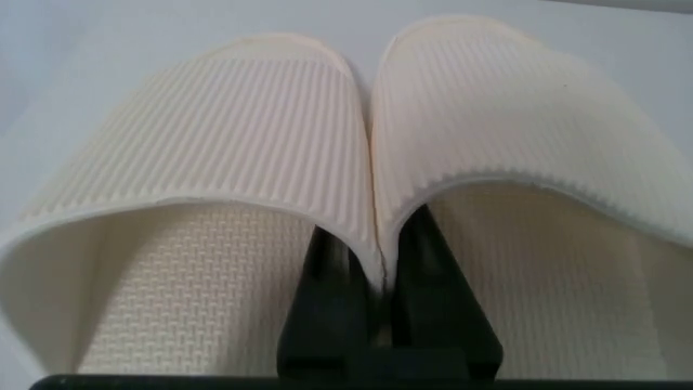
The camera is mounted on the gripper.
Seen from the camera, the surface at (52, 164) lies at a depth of 0.180 metres.
